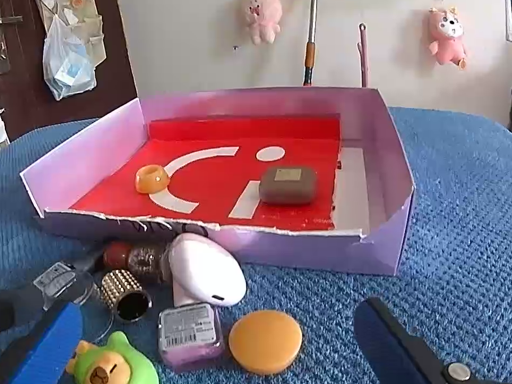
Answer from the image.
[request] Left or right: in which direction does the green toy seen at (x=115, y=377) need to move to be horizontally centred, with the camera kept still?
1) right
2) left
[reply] 1) right
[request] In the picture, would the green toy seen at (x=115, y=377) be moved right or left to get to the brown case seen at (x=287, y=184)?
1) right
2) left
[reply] 1) right
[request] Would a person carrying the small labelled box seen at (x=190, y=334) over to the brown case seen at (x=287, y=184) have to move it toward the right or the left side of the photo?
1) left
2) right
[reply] 2) right
